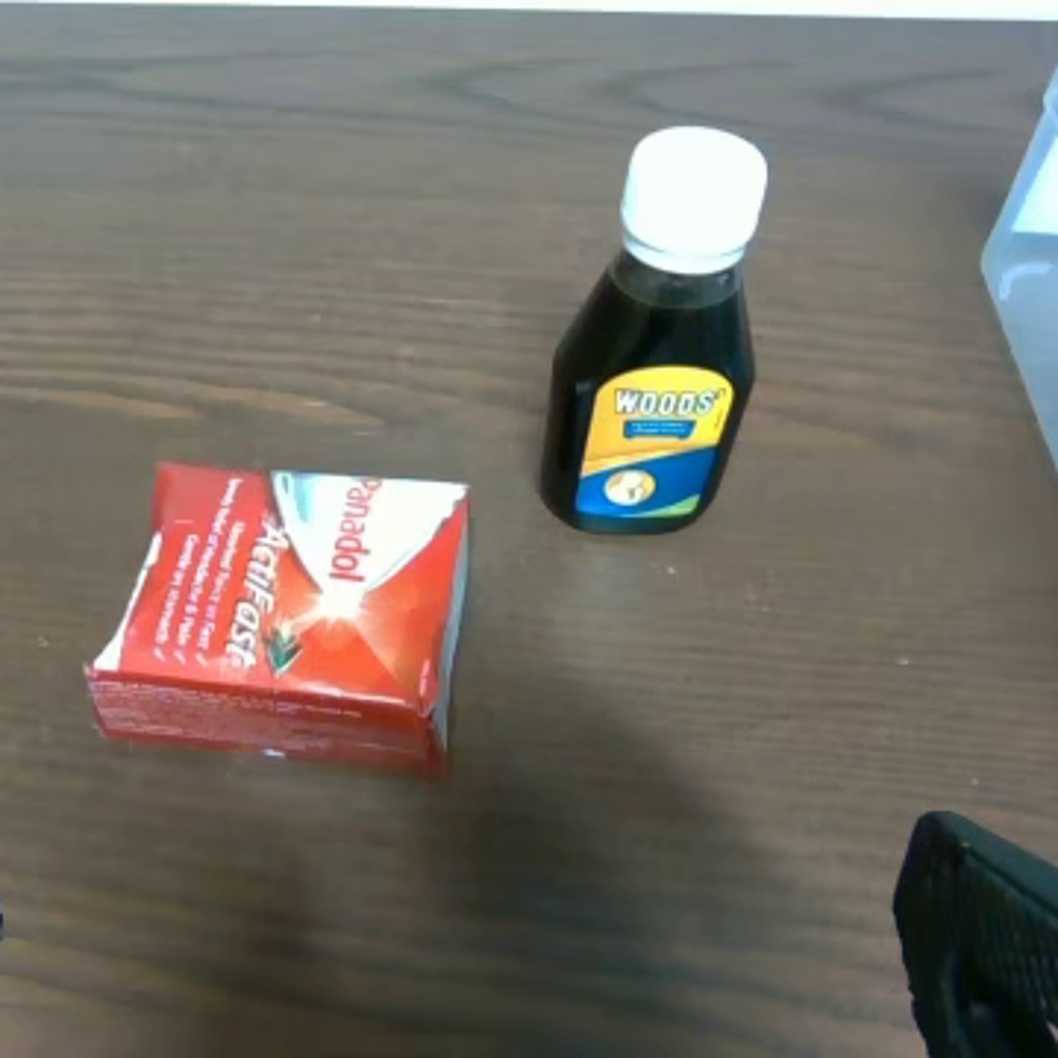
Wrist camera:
Question: To grasp the red carton, what opening width is needed?
Answer: To fit around the red carton, the fingers should spread 78 mm.

Question: With the gripper opened to 30 mm, will the bottle fit between the fingers? (Y/N)
Answer: N

Question: What distance is the red carton from the camera at?
Answer: The red carton appears at a camera distance of 219 mm.

